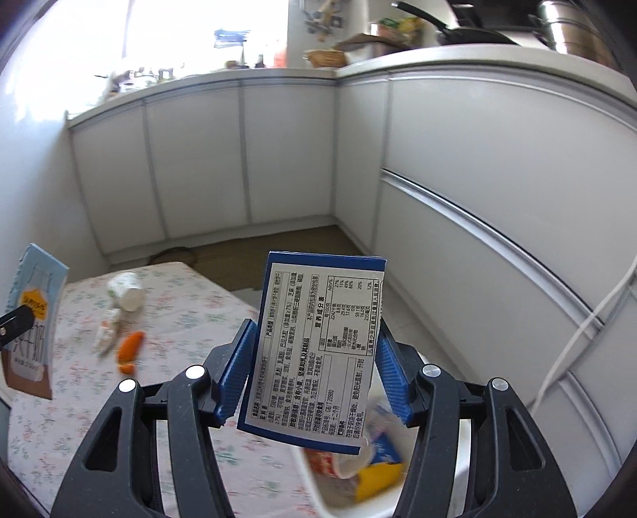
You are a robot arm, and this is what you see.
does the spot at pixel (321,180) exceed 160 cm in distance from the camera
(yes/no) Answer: no
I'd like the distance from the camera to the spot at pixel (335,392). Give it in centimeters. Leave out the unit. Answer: 9.4
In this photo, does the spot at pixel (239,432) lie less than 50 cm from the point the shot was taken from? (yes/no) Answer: yes
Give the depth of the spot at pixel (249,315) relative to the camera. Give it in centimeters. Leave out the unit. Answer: 41.8
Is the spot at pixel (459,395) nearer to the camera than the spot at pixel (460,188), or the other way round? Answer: spot at pixel (459,395)
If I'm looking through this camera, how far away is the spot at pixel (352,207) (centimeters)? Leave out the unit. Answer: 97.9
